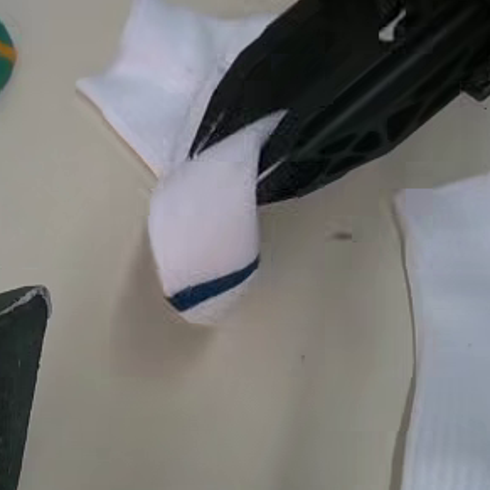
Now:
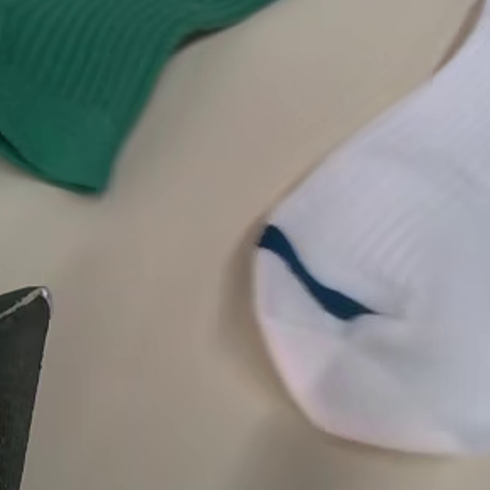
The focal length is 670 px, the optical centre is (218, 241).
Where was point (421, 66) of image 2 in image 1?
[76, 180]
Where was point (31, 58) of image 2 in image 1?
out of view
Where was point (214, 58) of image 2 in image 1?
out of view
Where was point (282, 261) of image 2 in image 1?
out of view
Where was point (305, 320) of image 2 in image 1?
out of view
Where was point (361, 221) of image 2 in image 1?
hidden
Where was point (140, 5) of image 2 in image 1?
out of view
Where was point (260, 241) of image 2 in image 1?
out of view
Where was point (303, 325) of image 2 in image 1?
out of view
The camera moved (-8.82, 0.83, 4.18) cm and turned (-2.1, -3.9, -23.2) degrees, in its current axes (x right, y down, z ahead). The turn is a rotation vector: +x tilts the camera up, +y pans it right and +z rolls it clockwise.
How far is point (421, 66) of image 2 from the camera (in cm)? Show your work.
In image 1: (76, 180)
Lens distortion: small
Corrected for the turn = (76, 180) rotated by (2.1, 3.9, 23.2) degrees = (161, 115)
Disparity in x = 161 - 421 = -260 px
Pixels from centre = 161 - 218 = -57 px
Depth = (focal length * move right - pixels from centre * move ahead) / disparity = (670 * (-8.82) - (-57) * 4.18) / (-260) = (-5909.4 - (-238.26)) / (-260) = -5671.14 / (-260) = 21.8 cm
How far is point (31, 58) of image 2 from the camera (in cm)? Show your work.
In image 1: out of view, so can't triangulate
Estimated depth: about 16.9 cm
